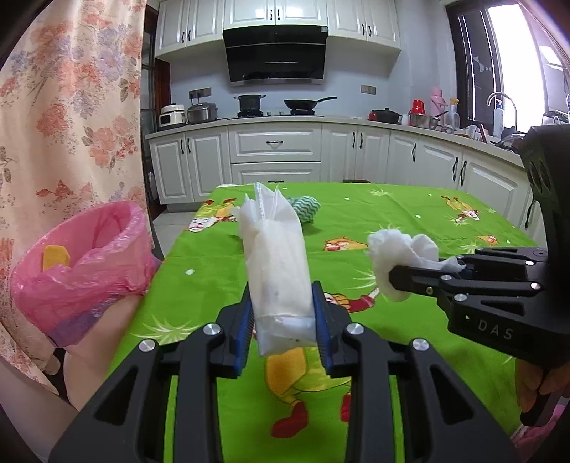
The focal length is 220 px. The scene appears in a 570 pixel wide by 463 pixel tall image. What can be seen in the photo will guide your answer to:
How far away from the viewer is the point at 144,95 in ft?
5.118

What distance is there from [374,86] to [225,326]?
252.3cm

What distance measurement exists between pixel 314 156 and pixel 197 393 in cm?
177.6

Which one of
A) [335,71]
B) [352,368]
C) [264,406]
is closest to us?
[352,368]

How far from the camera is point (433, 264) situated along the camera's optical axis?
0.422ft

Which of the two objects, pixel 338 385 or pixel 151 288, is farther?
pixel 151 288

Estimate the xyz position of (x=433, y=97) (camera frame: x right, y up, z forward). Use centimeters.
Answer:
(118.6, 109.5, 118.1)

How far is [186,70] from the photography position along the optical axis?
5.534ft

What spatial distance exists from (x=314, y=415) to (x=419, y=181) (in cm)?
147.9

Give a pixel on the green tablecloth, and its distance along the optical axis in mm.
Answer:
(410, 221), 362 mm

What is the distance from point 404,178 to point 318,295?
1.637 m

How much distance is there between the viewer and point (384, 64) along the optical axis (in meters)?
1.617

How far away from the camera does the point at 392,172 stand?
5.235 feet

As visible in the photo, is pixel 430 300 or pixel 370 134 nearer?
pixel 430 300

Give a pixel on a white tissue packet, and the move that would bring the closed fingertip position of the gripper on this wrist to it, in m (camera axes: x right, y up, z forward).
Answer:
(276,256), offset (-0.004, 0.023, -0.018)

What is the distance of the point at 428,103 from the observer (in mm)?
1335

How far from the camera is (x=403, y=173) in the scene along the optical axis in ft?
4.642

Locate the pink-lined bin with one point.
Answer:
(89, 260)

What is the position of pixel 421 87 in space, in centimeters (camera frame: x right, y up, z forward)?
(121.6, 129.7, 132.2)

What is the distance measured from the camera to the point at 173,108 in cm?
158.5
